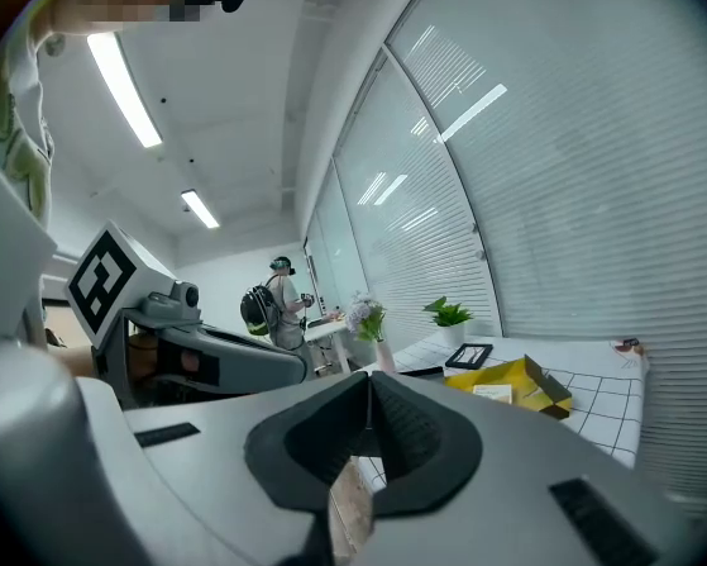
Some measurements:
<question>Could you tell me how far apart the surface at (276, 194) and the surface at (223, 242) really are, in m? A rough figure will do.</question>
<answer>Approx. 1.70 metres.</answer>
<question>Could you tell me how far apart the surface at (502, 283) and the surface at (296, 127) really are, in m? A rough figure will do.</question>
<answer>Approx. 3.13 metres.</answer>
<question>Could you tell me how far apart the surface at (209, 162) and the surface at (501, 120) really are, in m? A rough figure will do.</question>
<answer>Approx. 3.53 metres.</answer>
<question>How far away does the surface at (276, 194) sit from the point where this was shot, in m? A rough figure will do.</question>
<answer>Approx. 3.75 metres.</answer>
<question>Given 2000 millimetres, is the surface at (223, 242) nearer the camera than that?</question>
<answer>Nope.</answer>
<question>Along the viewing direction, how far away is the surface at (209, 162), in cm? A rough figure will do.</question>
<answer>Approx. 227 centimetres.</answer>
